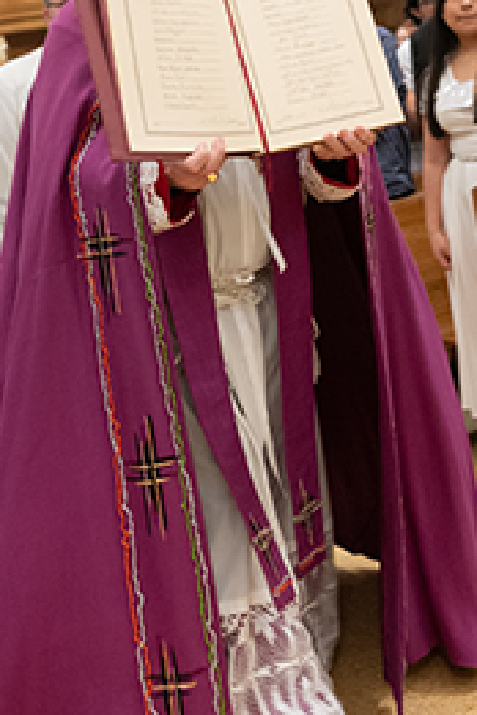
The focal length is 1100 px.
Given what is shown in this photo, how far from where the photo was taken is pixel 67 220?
181 cm

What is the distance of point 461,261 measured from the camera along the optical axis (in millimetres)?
3367

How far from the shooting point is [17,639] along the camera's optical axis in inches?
71.8

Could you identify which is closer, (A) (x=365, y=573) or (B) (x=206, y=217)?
(B) (x=206, y=217)

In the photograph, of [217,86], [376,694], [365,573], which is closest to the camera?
[217,86]

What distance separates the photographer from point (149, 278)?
1808 mm

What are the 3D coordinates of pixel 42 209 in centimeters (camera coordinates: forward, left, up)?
(181, 32, 25)

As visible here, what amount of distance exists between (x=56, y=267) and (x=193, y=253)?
0.75ft

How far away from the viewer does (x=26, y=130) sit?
190cm

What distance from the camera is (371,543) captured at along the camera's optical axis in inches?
96.6

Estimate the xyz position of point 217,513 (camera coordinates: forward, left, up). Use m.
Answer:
(1.96, 0.03, -0.26)

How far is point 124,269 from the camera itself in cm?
181

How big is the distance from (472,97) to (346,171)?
149 cm

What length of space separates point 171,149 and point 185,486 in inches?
23.7

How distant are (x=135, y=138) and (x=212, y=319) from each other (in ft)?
1.55

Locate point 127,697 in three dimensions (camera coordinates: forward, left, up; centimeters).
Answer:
(185, 18, -53)

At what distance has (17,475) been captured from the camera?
5.95 feet

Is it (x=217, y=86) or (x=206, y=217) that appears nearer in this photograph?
(x=217, y=86)

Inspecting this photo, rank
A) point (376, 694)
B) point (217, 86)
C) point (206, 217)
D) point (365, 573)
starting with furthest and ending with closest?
1. point (365, 573)
2. point (376, 694)
3. point (206, 217)
4. point (217, 86)

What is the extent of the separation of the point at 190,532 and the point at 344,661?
72 centimetres

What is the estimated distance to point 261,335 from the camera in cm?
204

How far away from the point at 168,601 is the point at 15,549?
0.84 feet
